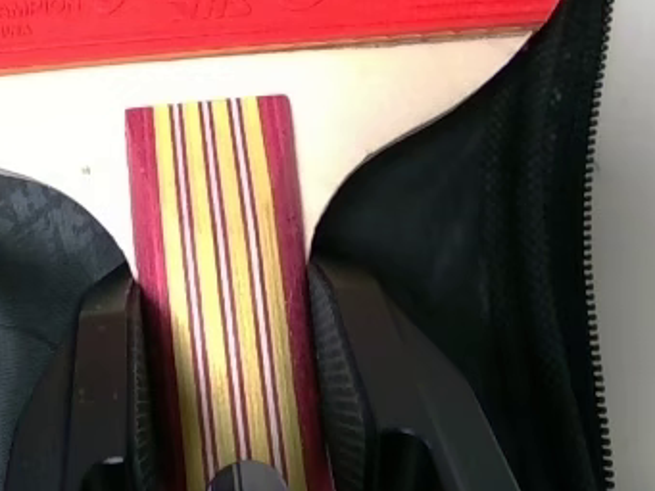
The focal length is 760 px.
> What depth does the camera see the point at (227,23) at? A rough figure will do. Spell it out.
One hundred twenty millimetres
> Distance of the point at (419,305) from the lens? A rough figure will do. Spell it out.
One hundred thirty-three millimetres
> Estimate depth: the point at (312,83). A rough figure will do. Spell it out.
One hundred twenty-three millimetres
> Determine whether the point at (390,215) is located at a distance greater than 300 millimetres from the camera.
No
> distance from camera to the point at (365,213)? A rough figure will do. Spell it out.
One hundred thirty millimetres
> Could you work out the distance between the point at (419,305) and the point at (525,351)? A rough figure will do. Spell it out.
Twenty millimetres
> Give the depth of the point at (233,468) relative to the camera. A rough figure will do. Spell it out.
One hundred seventeen millimetres
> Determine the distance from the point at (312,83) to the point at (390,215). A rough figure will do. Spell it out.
Twenty-six millimetres
